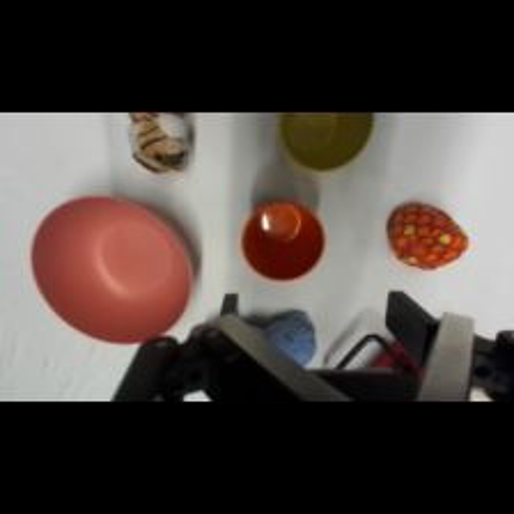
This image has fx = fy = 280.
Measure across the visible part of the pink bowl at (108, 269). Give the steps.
Physical size ≈ 16.9 cm
Opposite edges: (53, 212), (169, 327)
Size in the image = √((169 - 53)² + (327 - 212)²) = 163 px
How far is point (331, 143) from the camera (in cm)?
29.0
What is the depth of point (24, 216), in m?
0.339
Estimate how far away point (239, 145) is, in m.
0.303
